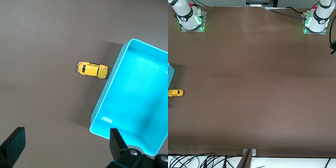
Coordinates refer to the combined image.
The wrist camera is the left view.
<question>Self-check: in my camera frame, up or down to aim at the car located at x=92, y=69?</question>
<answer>Up, in the image.</answer>
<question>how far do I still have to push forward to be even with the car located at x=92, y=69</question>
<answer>13.8 inches.</answer>
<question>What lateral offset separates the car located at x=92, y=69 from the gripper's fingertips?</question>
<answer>Approximately 2.6 inches to the right.</answer>
